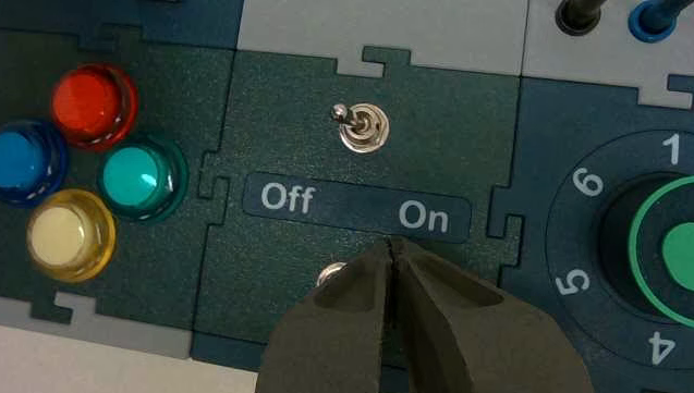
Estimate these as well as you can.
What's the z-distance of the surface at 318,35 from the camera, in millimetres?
That's 162 mm.
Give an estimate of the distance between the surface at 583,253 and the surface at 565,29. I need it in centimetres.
7.3 cm or so.
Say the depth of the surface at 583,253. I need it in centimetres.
Estimated at 14.5 cm.
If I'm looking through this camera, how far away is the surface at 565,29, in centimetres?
Maybe 14.8 cm.
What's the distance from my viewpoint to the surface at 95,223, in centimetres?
Looks like 16.6 cm.
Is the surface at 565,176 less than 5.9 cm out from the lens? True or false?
False
